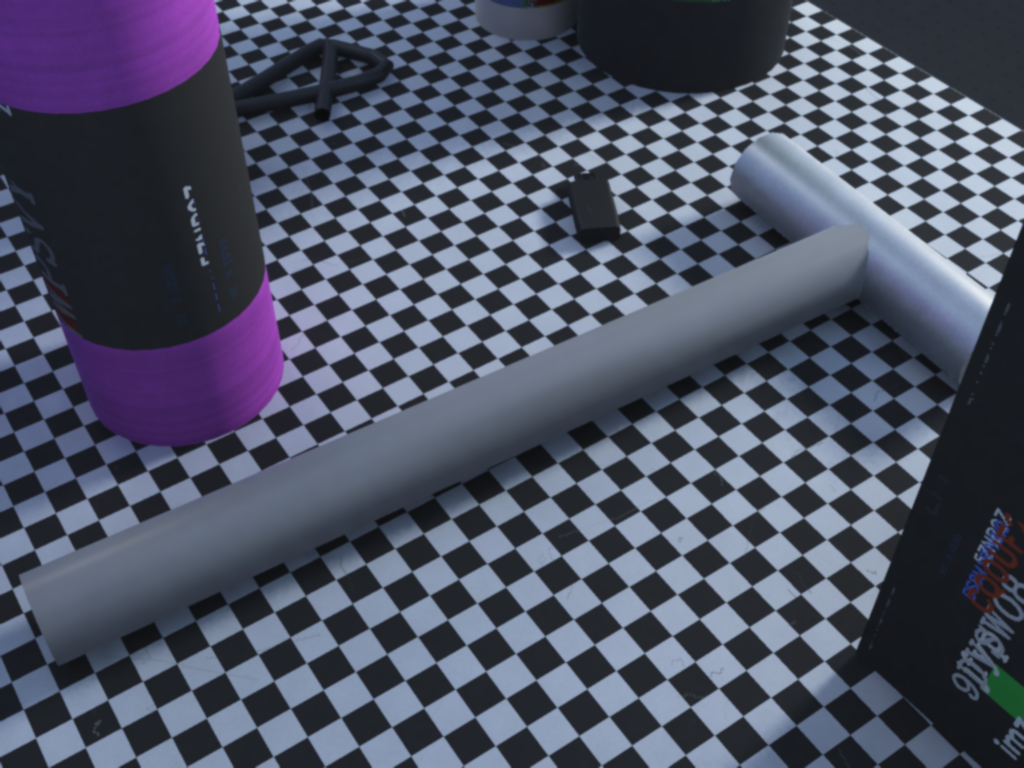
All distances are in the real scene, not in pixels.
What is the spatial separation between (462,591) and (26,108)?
15.9cm

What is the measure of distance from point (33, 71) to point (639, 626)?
19.7 centimetres

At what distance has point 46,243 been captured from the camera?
1.003 ft

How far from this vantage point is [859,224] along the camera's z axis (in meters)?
0.386

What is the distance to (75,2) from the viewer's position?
0.837 ft

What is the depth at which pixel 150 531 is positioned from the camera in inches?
11.91

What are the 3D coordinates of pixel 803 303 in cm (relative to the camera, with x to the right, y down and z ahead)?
(9.0, -2.5, 37.3)

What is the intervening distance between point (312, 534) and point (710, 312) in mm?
134

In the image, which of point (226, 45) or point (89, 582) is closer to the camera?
point (89, 582)

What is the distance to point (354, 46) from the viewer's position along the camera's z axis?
49.6 cm

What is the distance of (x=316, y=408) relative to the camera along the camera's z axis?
0.366 meters

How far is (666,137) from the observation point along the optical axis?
18.23 inches

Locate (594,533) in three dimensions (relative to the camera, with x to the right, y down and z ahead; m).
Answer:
(0.023, 0.041, 0.334)

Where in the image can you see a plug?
(593, 209)

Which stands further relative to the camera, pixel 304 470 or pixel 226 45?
pixel 226 45

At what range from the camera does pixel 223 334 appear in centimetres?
33.4

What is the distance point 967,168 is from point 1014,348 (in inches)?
9.97

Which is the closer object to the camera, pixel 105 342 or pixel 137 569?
pixel 137 569
